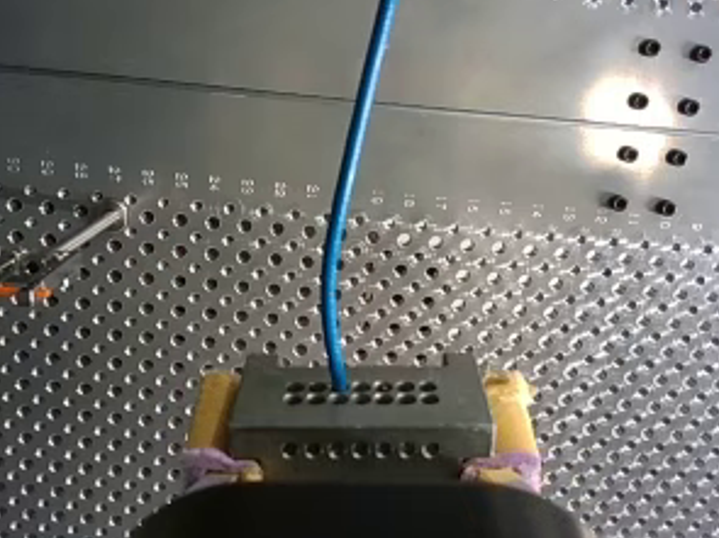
The camera sees the surface at <84, 57> at a depth of 42.6 cm.
The camera sees the surface at <137, 522> at a depth of 51.2 cm.
The camera sees the surface at <181, 417> at a depth of 49.0 cm.
The camera sees the surface at <505, 59> at a depth of 43.1 cm.
The camera sees the surface at <208, 18> at a depth of 42.1 cm.
The camera sees the surface at <591, 249> at a depth of 46.4 cm.
The distance from the camera to the surface at <198, 130> is 43.9 cm.
